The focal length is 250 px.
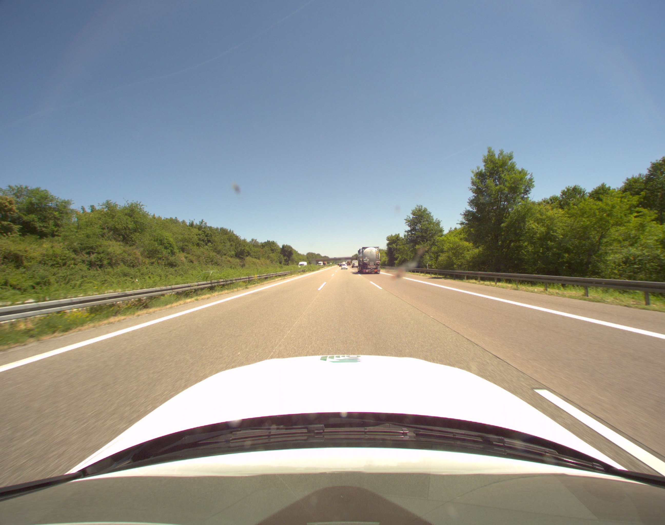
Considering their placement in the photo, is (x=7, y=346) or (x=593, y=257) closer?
(x=7, y=346)

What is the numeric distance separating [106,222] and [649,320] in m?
57.3

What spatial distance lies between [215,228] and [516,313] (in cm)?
8236

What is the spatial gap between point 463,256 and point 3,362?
32010mm

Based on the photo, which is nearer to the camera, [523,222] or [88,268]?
[523,222]

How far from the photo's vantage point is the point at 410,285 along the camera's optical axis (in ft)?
54.1

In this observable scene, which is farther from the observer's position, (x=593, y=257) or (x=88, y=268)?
(x=88, y=268)

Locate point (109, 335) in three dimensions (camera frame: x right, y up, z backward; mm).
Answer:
(-5187, -1680, -5681)

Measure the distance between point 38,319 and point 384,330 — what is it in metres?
8.90

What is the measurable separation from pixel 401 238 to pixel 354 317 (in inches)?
1911

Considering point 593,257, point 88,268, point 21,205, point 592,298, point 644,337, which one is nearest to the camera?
point 644,337

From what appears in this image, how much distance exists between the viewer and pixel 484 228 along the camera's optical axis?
21.3 meters

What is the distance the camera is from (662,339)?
4.63 metres

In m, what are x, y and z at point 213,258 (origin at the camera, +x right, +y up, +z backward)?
(-29.33, 0.54, -59.10)

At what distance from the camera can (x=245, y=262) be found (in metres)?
75.7

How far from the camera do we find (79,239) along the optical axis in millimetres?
31006

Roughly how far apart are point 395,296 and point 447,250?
853 inches

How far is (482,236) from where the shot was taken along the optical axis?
21.6 metres

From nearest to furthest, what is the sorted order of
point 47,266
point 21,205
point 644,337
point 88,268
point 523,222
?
point 644,337
point 523,222
point 47,266
point 88,268
point 21,205

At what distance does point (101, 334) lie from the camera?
577 centimetres

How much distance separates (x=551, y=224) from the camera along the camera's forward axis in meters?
16.8

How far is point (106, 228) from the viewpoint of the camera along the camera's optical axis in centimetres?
4090

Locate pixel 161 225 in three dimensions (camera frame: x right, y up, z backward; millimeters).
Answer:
(-34988, 6984, -49460)
